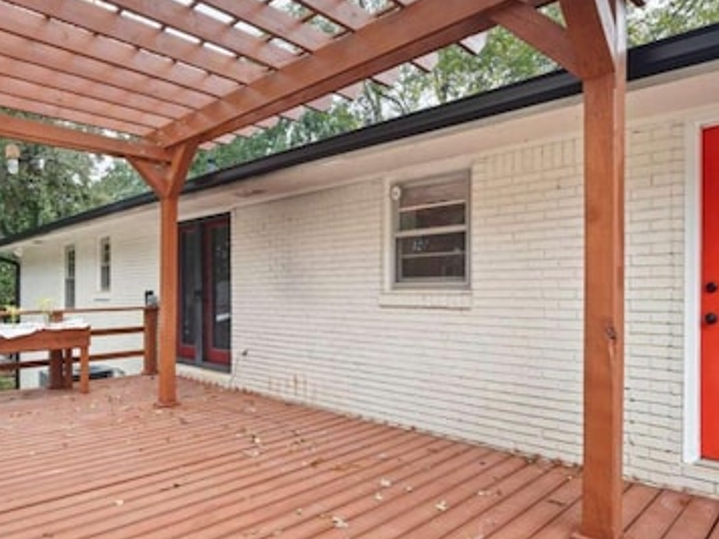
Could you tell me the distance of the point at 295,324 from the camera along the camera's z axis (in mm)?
5803

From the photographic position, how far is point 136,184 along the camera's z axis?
1975 cm

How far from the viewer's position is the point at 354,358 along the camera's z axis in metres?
5.19

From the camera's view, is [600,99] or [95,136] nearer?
[600,99]

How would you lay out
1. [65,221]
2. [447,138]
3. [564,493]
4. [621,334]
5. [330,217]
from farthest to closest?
[65,221] → [330,217] → [447,138] → [564,493] → [621,334]

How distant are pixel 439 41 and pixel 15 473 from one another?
3684 mm

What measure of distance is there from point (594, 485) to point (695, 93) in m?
2.20

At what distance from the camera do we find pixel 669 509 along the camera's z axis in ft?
10.00

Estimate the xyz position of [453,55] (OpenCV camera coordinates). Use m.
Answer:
(1.80, -4.27, 11.12)

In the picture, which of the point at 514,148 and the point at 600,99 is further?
the point at 514,148

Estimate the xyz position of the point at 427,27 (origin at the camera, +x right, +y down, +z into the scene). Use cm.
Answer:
(32, -124, 283)

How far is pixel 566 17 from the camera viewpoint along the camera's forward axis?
2.44 m

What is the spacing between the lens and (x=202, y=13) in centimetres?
299

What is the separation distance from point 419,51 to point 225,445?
9.92 ft

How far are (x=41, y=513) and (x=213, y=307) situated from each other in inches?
181

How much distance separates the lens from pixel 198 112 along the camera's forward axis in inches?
172

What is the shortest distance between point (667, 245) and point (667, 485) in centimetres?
147

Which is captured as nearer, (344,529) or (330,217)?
(344,529)

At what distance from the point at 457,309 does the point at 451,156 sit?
4.16 ft

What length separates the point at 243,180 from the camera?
5315 millimetres

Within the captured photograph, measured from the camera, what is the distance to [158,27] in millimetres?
3119

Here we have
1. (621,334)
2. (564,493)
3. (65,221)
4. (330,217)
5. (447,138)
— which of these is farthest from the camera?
(65,221)

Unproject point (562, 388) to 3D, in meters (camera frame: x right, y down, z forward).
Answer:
(1.40, 0.85, 3.87)
